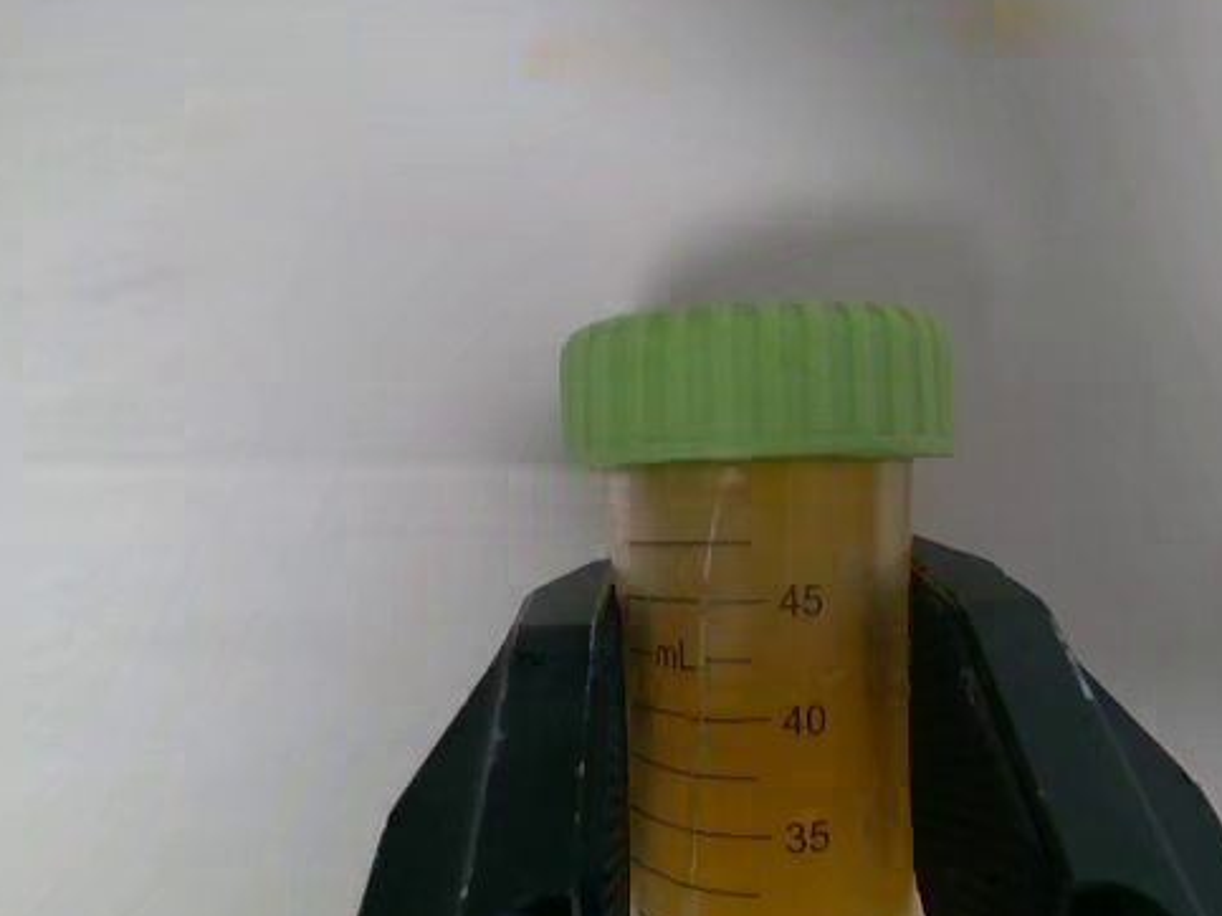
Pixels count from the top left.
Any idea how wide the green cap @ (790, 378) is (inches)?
Roughly 0.5 inches.
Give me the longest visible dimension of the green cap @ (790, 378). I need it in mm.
Somewhere around 33 millimeters.
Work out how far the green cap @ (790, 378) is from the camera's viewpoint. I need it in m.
Roughly 0.078 meters.
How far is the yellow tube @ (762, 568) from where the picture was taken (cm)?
It's roughly 8.0 centimeters from the lens.
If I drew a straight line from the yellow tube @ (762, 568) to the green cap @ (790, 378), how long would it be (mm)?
Around 15 millimeters.
